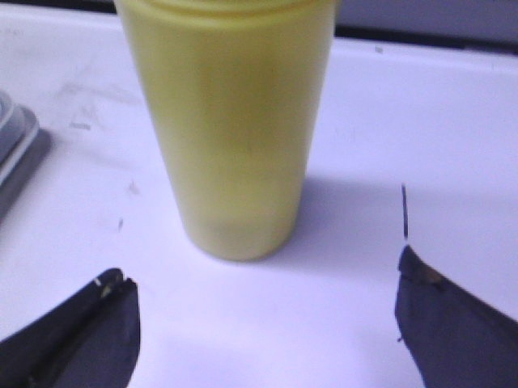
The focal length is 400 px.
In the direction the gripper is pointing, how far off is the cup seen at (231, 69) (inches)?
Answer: about 0.4 in
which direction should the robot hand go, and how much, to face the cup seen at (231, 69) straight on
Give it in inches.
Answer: 0.4 in to the left and 2.5 in up
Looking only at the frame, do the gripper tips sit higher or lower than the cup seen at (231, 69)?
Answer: lower
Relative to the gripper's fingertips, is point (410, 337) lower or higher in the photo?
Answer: lower
